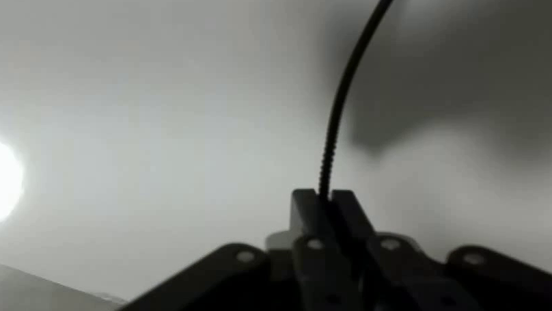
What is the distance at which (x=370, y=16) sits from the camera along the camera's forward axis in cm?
21.7

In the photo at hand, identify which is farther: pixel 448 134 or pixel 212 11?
pixel 448 134

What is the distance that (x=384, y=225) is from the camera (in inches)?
9.61

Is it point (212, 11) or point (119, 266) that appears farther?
point (119, 266)

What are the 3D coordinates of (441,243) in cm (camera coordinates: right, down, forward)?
(8.0, 4.3, 25.0)

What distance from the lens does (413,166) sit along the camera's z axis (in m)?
0.237

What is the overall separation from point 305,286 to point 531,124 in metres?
0.180

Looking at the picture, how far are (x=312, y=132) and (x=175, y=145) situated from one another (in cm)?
6.2

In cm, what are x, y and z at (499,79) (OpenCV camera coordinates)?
(9.8, -3.3, 23.0)

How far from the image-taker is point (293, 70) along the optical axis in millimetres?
220

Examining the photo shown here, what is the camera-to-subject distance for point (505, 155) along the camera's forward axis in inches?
9.50

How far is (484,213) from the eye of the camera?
248 millimetres

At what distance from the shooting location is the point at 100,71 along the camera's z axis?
209mm

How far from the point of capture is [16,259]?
227mm

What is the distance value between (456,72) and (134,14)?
5.52 inches

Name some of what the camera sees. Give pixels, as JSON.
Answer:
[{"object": "cable", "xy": [350, 63]}]

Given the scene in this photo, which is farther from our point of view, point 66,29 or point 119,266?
point 119,266

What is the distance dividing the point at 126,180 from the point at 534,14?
7.53 inches
